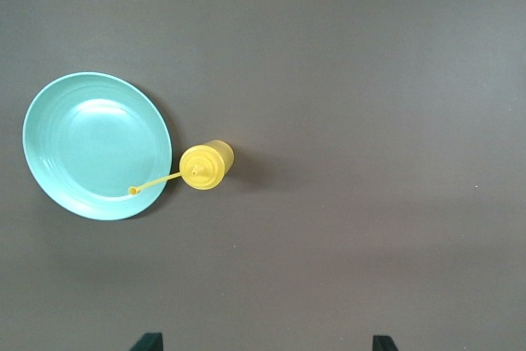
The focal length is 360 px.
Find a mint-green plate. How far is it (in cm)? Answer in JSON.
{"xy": [95, 137], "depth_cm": 49.9}
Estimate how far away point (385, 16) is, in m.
0.48
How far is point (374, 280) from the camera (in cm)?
57.6
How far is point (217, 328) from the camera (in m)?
0.59
